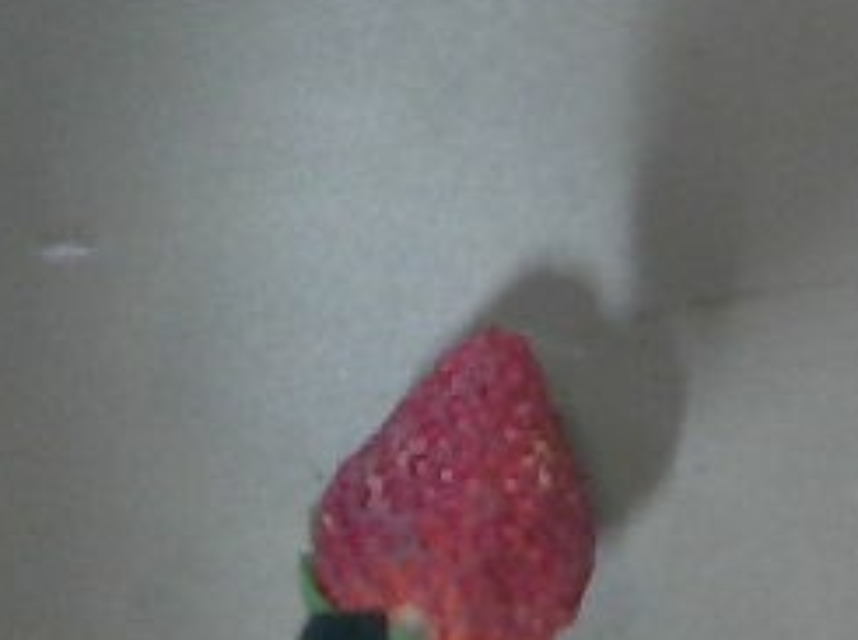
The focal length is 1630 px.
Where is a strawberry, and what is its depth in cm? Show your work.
Position in the image: (457, 526)
Endpoints: (376, 430), (574, 619)
Span in the image = sqrt((574 - 376)^2 + (619 - 430)^2) = 274 px
Actual span: about 3.0 cm
Depth = focal length * actual span / span in the image = 1630 * 3.0 / 274 = 17.8 cm
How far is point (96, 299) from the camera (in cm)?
19.3
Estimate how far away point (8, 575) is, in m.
0.204
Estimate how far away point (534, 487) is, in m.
0.175
